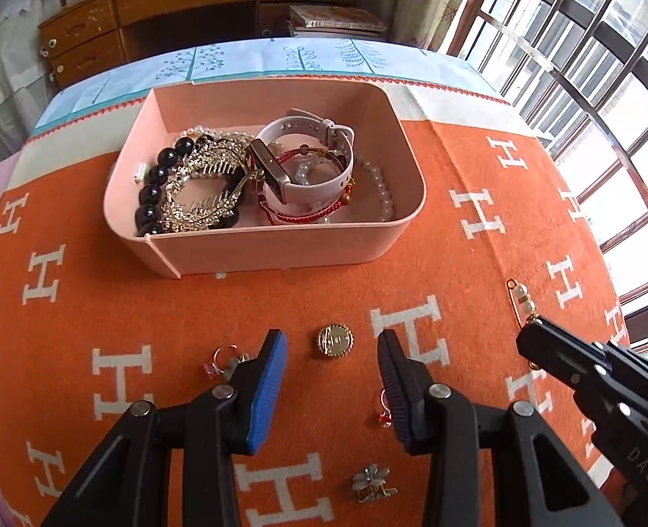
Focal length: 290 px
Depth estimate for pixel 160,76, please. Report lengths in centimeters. About 24.1 cm
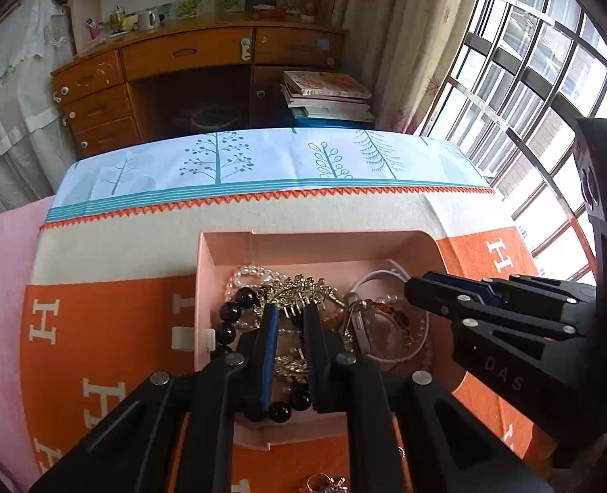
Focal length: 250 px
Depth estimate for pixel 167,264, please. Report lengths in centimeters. About 18.6 cm
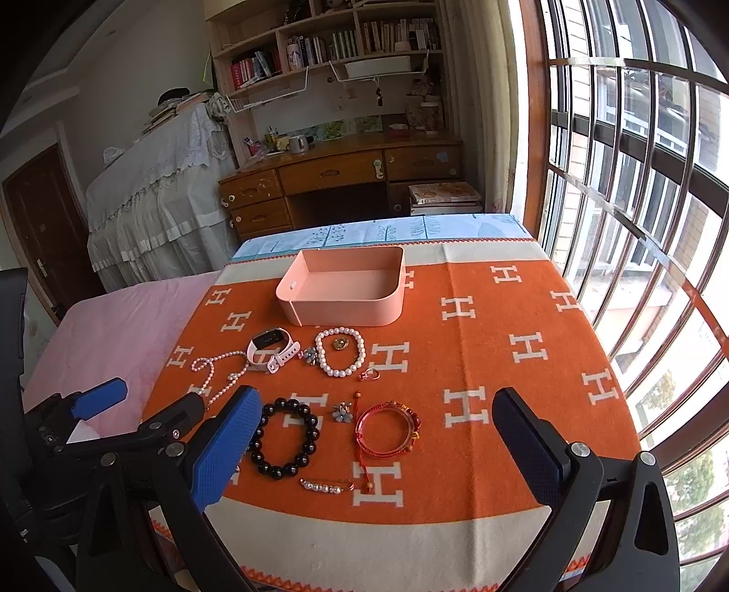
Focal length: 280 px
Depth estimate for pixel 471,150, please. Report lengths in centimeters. About 100.2 cm
